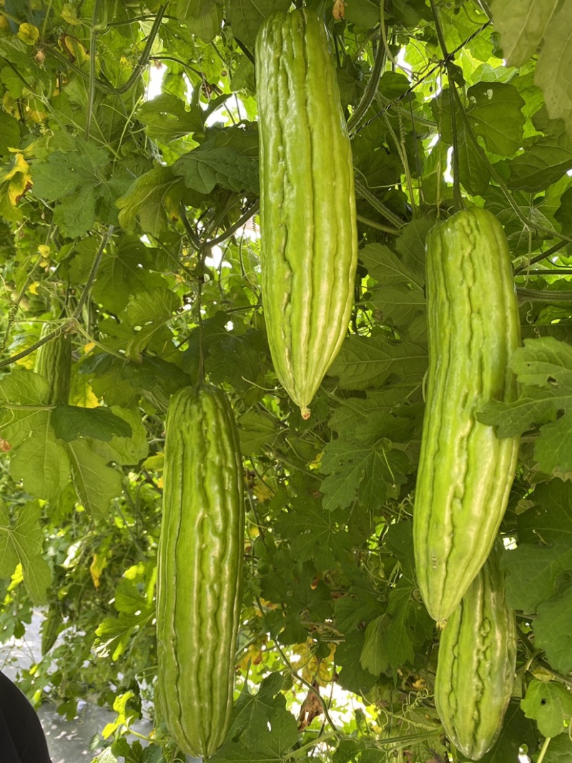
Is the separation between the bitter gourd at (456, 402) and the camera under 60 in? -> Yes
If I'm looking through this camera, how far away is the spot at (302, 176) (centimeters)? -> 67.7
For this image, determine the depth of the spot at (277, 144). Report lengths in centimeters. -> 69.5
